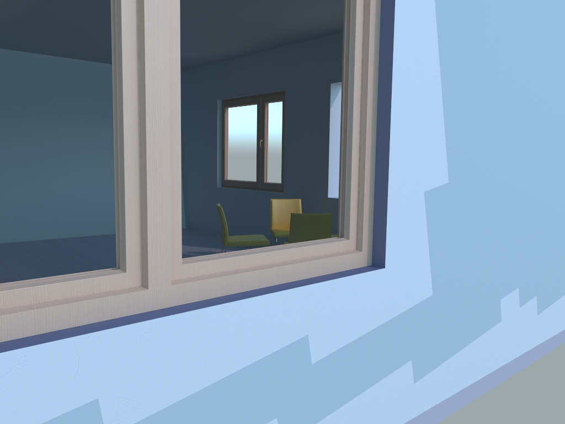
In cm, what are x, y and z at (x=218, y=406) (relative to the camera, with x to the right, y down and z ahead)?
(-19, 57, 145)

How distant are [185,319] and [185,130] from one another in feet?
22.2

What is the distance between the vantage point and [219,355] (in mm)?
1436

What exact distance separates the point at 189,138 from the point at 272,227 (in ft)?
9.88

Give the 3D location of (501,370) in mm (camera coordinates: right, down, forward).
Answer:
(1227, 890, 2744)

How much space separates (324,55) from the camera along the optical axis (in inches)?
215

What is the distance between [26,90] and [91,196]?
1.62 meters

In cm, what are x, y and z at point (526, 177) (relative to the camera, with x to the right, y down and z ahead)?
(136, -19, 273)

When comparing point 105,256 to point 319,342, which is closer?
point 319,342

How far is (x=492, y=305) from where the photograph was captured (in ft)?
8.53

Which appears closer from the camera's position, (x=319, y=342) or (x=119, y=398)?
(x=119, y=398)

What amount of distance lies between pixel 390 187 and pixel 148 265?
1006 millimetres

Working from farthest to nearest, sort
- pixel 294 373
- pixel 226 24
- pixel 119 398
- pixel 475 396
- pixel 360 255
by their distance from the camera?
pixel 226 24 > pixel 475 396 > pixel 360 255 > pixel 294 373 > pixel 119 398

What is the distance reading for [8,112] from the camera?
6.33 metres

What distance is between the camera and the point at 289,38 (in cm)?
555

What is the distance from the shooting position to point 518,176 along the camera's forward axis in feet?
8.74

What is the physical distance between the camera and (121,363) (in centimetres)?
123

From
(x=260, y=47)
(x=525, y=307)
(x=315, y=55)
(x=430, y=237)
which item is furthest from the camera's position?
(x=260, y=47)

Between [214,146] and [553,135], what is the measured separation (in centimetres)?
504

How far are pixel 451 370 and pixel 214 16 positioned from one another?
386cm

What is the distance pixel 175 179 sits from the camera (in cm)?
139

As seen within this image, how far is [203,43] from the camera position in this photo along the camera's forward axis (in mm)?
5852

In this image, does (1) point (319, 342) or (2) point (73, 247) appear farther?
(2) point (73, 247)
